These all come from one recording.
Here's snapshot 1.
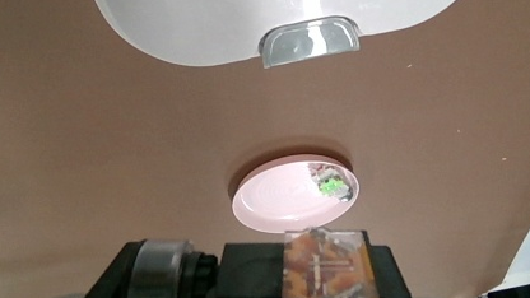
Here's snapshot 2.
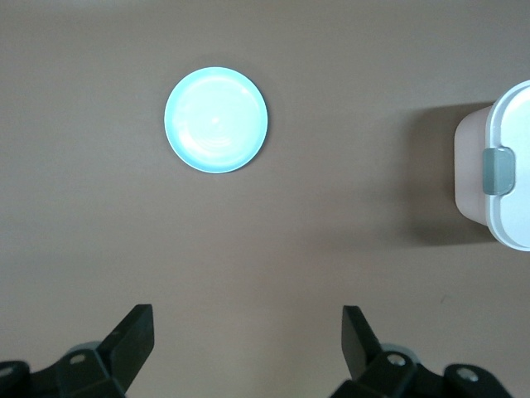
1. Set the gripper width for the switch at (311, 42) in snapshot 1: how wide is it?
The switch at (311, 42) in snapshot 1 measures 2.3 centimetres across.
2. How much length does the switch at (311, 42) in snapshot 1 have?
The estimated length of the switch at (311, 42) in snapshot 1 is 6.2 centimetres.
